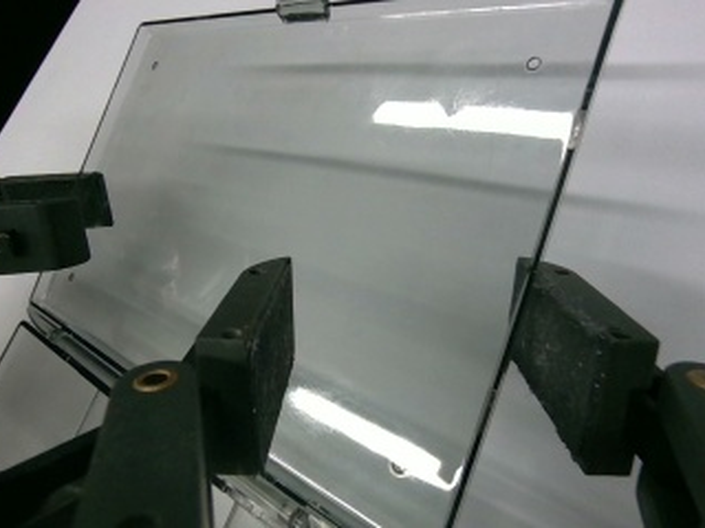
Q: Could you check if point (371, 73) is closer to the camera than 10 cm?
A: No
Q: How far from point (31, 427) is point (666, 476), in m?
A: About 0.271 m
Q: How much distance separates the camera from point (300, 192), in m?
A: About 0.199 m
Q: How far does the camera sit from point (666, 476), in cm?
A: About 6.0 cm
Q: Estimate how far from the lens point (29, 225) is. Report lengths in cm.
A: About 15.4 cm
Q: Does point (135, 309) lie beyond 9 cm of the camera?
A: Yes
